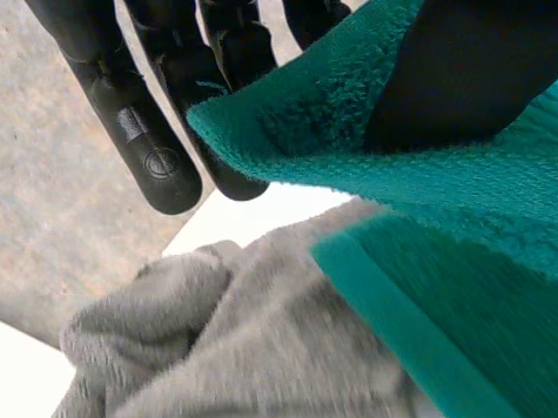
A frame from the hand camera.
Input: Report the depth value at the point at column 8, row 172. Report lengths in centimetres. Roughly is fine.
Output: 54 centimetres
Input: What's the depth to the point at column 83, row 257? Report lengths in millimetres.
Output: 592 millimetres
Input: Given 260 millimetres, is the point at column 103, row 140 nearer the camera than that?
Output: no
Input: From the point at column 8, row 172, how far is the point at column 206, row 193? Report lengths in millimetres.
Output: 228 millimetres
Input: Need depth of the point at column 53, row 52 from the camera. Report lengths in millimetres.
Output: 516 millimetres
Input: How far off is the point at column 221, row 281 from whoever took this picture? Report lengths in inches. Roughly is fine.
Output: 12 inches
